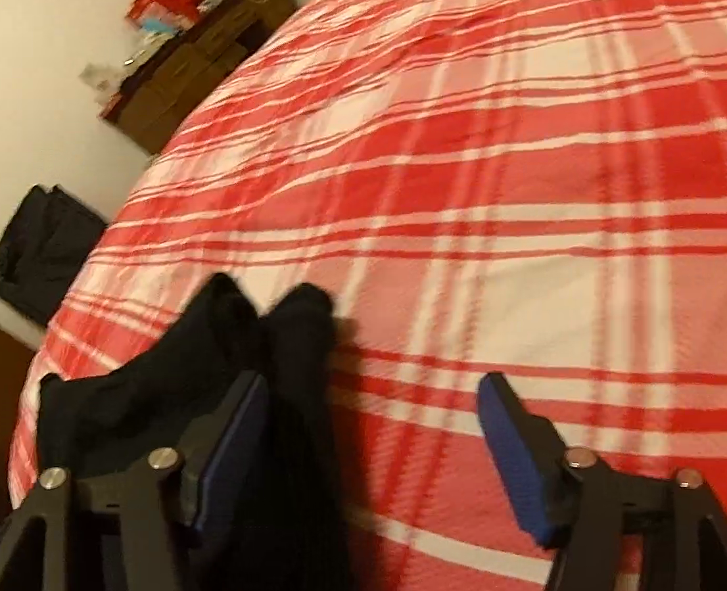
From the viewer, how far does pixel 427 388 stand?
5.00 inches

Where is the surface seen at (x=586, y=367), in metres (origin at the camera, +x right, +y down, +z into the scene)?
(0.063, 0.021, 0.100)

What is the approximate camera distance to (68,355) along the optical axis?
0.346 meters

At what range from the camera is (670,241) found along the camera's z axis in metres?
0.099

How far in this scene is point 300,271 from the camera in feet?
0.650

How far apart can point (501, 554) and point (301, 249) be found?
0.553 feet

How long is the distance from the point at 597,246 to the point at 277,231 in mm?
175

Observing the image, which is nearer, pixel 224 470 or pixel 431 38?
pixel 224 470

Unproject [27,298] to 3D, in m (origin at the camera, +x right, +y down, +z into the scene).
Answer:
(-1.558, 0.040, 1.378)

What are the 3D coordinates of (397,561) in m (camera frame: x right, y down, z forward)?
(0.010, 0.079, 0.100)

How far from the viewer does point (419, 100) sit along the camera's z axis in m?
0.225

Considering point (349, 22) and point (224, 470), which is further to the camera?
point (349, 22)

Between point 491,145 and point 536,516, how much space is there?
15.4cm

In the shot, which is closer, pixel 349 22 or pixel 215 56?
pixel 349 22

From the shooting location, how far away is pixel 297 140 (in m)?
0.294

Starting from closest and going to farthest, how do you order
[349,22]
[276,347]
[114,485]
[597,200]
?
[114,485], [597,200], [276,347], [349,22]

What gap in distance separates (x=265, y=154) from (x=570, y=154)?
0.829ft

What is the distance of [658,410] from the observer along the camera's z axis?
0.081 metres

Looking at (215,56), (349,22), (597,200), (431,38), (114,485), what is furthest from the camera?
(215,56)

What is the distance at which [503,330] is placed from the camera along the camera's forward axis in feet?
0.400

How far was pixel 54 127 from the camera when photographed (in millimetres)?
1509

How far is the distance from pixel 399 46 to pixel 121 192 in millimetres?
2098

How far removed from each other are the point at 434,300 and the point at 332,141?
0.534 feet
